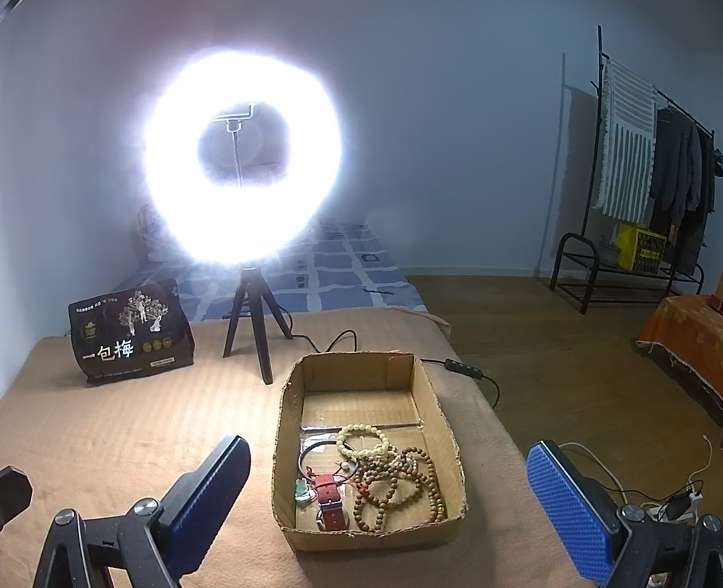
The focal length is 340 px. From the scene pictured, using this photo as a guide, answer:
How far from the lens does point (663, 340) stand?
1.021 metres

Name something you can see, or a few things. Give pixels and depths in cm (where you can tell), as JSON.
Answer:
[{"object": "small tripod", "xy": [259, 327], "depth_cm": 51.0}, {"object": "thin black bangle", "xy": [310, 453]}, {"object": "shallow cardboard box", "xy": [432, 422], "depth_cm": 37.0}, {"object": "red strap", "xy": [328, 497], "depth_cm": 24.8}, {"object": "pale bead bracelet", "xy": [363, 439]}, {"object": "black printed pouch", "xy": [130, 331], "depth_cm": 48.4}]

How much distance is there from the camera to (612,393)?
91.9 centimetres

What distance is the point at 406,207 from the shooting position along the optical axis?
1.802 m

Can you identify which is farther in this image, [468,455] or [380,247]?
[380,247]

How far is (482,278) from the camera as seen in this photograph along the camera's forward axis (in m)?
1.956

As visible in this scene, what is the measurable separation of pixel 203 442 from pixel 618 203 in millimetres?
2084

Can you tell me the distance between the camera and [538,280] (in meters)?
1.975

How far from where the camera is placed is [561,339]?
1.289 meters

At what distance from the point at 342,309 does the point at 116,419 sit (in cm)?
51.2

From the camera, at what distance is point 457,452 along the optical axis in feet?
0.962

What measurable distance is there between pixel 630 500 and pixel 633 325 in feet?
4.213

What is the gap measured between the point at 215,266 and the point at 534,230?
1.836 metres

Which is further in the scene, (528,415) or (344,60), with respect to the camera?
(344,60)

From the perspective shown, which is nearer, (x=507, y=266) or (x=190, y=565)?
(x=190, y=565)

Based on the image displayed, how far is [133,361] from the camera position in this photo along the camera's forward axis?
1.583ft

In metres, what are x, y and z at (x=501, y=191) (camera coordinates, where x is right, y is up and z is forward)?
(0.815, 0.632, 1.809)

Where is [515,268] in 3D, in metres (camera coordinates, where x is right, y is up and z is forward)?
(0.996, 0.185, 2.017)
